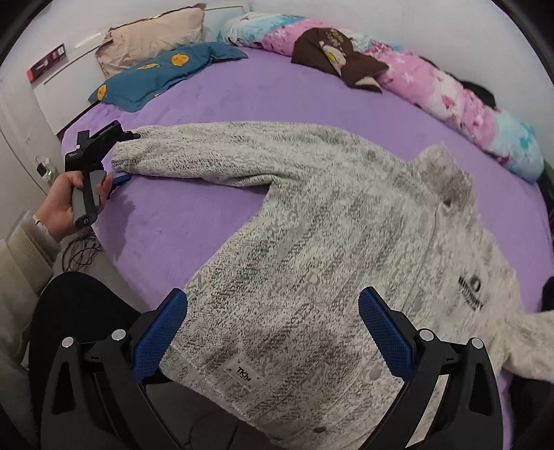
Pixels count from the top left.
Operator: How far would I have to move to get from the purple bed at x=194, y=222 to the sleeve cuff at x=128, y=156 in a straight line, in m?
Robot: 0.249m
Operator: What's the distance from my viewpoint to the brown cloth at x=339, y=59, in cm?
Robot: 62.8cm
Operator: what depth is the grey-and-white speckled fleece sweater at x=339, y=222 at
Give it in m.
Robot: 0.311m
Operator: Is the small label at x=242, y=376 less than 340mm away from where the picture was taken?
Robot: yes
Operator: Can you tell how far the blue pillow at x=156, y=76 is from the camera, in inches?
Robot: 22.9in
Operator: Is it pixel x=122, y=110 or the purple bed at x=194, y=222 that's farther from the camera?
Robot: pixel x=122, y=110
